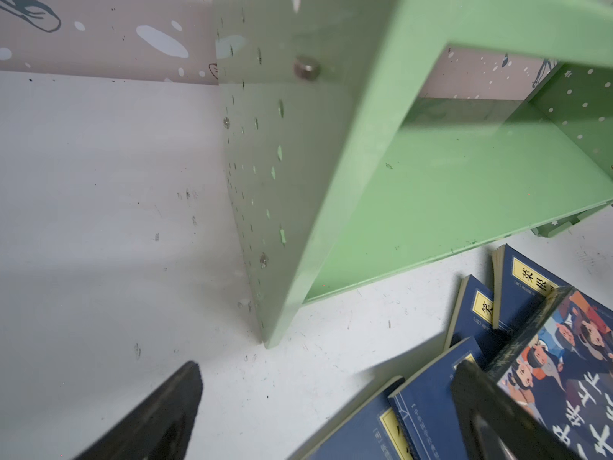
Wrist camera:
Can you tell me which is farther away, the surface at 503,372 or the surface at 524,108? The surface at 524,108
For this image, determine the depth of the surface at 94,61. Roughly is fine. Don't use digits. Thirty-nine centimetres
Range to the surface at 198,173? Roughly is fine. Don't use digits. Thirty-five centimetres
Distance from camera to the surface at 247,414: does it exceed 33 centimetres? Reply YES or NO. NO
